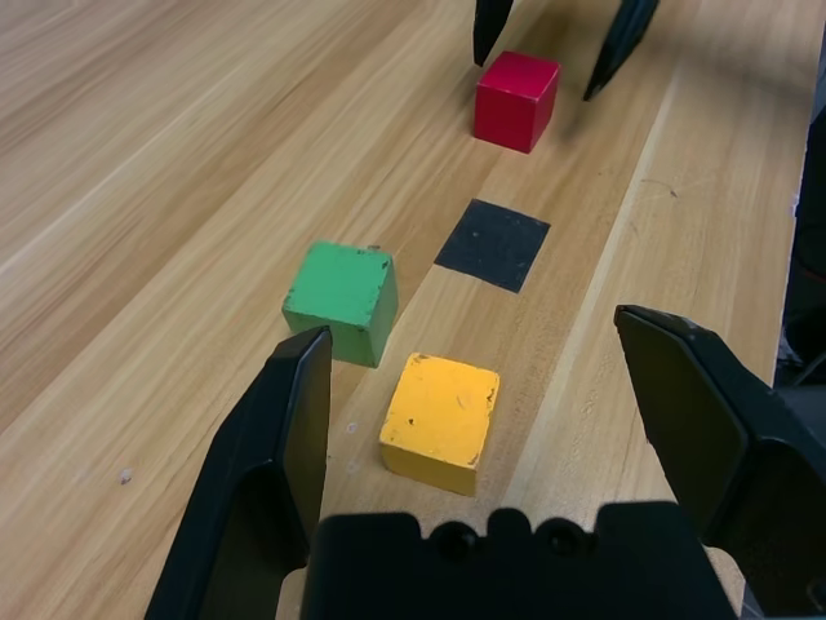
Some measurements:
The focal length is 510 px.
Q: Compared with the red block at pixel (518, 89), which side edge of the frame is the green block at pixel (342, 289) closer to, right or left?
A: Left.
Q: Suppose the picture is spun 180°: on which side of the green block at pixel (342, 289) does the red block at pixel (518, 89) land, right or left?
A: Left.
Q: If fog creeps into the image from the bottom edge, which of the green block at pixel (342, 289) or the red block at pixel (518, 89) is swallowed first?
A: The green block.
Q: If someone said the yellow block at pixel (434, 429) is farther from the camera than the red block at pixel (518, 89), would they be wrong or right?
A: Wrong.
